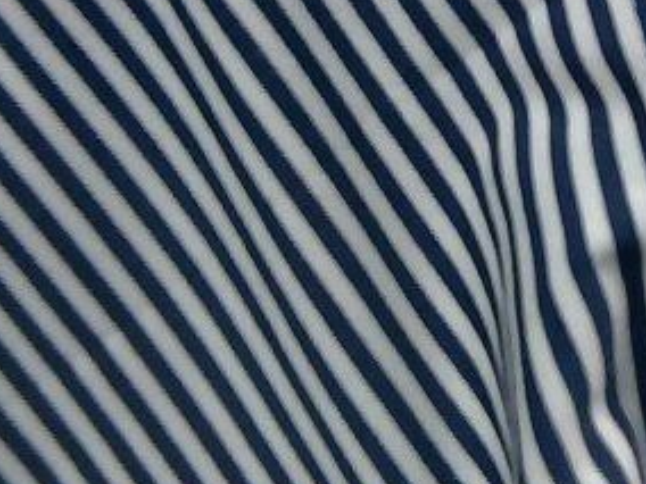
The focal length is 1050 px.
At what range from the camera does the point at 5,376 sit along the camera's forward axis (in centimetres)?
17.5

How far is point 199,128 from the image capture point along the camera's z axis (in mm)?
168

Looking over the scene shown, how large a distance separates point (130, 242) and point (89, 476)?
0.122ft

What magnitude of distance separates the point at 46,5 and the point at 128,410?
0.211 feet

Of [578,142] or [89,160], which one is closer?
[578,142]

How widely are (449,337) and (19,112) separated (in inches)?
2.95

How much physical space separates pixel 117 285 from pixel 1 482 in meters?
0.035

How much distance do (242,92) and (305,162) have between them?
1.5 cm

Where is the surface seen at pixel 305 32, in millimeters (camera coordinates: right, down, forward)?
(-3, -32, 162)

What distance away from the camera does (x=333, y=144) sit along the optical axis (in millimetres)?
162

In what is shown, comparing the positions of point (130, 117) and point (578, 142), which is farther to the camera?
point (130, 117)

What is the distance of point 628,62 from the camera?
145mm

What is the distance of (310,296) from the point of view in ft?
0.543

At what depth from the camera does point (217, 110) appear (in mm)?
166

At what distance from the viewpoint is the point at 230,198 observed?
0.550 ft

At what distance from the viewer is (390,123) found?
0.160m

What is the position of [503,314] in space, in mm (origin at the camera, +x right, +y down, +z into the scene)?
(27, 11, 155)

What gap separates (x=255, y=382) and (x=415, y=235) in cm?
3.5

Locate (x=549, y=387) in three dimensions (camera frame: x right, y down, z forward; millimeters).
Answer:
(32, 21, 149)

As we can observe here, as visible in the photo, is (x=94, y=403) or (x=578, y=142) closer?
(x=578, y=142)

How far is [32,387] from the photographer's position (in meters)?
0.175
